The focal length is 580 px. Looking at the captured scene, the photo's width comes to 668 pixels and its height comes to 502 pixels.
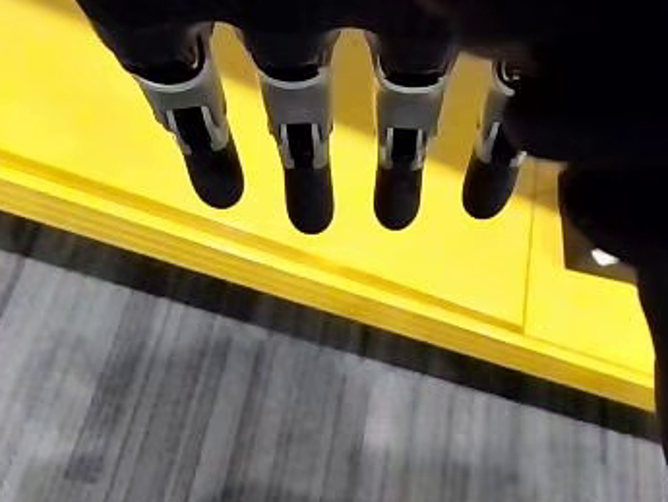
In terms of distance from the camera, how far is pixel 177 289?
618 millimetres

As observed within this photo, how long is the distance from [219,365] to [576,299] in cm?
34.7

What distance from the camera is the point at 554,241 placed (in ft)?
1.551

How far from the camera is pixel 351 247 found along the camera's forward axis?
43.3 centimetres

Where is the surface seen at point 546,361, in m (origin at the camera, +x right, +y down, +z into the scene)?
(0.170, 0.088, 0.446)

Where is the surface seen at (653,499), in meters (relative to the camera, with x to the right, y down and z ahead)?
(0.375, 0.293, 0.627)

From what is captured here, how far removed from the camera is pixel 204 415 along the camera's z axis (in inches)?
22.67

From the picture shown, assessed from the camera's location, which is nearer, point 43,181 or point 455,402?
point 43,181

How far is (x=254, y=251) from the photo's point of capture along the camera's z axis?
41.8 cm

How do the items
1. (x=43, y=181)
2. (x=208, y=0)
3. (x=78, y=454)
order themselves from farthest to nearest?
(x=78, y=454) → (x=43, y=181) → (x=208, y=0)

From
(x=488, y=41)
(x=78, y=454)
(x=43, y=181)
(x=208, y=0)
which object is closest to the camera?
(x=488, y=41)

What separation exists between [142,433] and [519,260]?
0.375 metres

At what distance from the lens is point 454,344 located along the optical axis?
0.450 metres

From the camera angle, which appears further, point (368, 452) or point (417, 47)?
point (368, 452)

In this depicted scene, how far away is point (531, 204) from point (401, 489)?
0.315 metres

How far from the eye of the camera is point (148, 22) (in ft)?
0.318

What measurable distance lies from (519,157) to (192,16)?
0.284 ft

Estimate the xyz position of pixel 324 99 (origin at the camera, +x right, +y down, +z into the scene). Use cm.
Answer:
(-0.2, -3.7, 15.0)

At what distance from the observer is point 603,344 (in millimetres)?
453

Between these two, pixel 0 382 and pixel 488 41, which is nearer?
pixel 488 41

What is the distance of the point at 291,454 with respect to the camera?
0.575 m

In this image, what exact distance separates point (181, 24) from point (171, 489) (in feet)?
1.729

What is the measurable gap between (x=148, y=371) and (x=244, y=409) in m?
0.096
